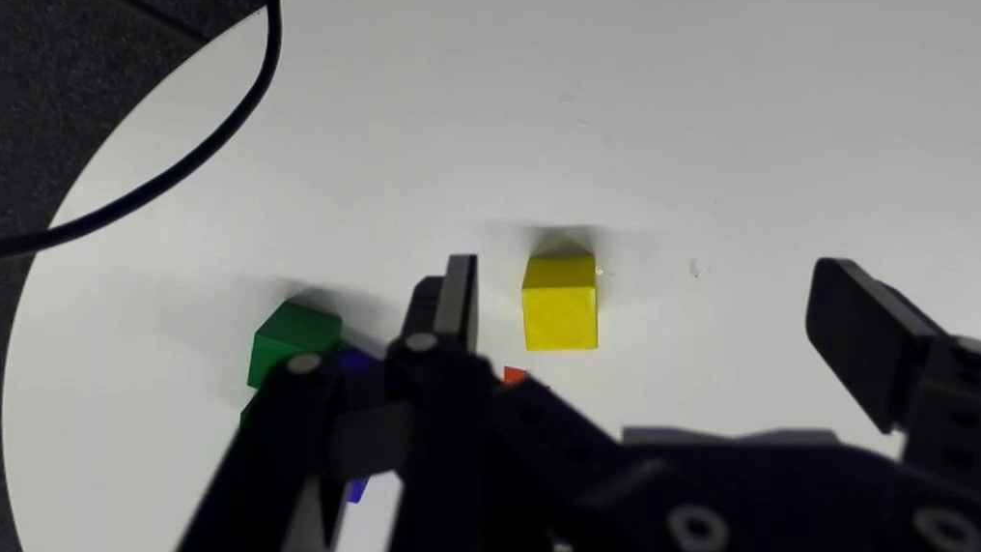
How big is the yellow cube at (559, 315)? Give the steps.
Physical size ≈ 6.3 cm
Edge pixels: (558, 258), (560, 349)
Apparent size = √((560 − 558)² + (349 − 258)²) = 91 px
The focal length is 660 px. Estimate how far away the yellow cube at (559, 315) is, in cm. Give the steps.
Distance from the camera = focal length × physical size ÷ apparent size = 660 × 6.3 ÷ 91 = 45.7 cm
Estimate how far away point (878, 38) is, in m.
0.413
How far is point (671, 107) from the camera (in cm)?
44.3
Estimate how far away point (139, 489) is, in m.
0.620
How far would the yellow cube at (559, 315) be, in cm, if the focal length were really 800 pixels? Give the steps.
Distance from the camera = focal length × physical size ÷ apparent size = 800 × 6.3 ÷ 91 = 55.4 cm
